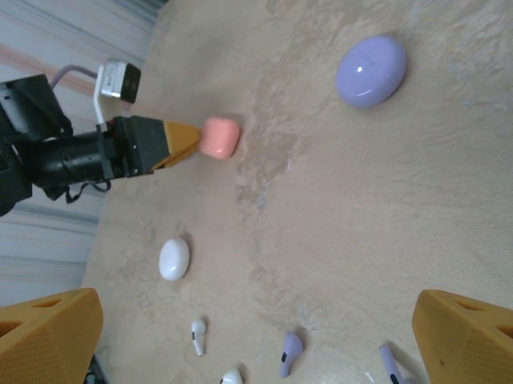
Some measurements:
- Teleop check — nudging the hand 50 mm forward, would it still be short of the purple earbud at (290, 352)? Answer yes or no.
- Yes.
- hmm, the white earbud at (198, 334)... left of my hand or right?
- Left.
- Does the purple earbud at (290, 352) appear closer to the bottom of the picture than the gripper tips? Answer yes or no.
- Yes.
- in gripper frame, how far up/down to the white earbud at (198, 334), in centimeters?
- The gripper's vertical error to the white earbud at (198, 334), expressed in its own frame, is 19.1 cm down.
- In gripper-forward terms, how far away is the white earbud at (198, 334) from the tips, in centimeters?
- The white earbud at (198, 334): 14.0 cm.
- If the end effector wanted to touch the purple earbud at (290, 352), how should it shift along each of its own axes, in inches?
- Go 0.9 in right, 4.8 in down and 2.9 in forward.
